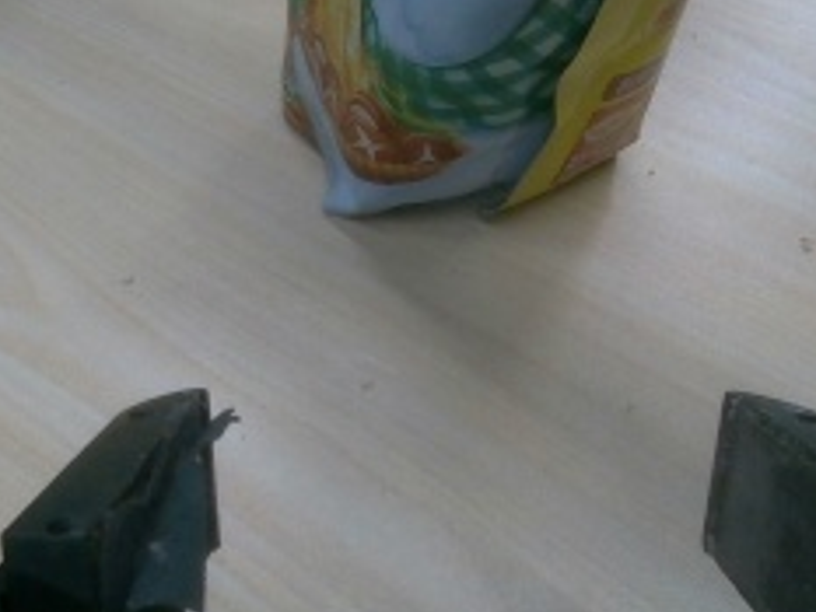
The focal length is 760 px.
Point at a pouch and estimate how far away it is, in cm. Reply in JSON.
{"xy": [474, 71], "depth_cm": 13.2}
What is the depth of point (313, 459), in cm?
14.7
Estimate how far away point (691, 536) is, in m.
0.14
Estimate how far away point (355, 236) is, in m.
0.17
